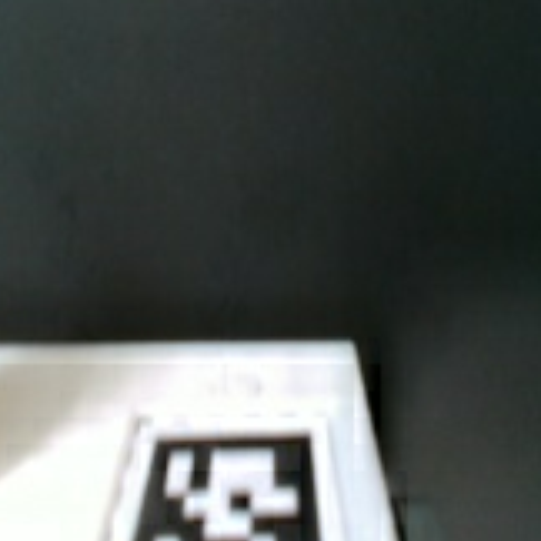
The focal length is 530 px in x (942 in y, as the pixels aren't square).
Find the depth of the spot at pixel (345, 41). 8.1 cm
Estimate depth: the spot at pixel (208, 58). 8.2 cm
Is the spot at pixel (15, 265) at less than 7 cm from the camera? no
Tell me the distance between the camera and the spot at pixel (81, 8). 8.1 cm
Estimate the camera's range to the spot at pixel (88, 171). 8.5 cm
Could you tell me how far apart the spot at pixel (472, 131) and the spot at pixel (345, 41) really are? 2.2 cm
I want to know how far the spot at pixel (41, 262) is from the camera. 8.8 cm
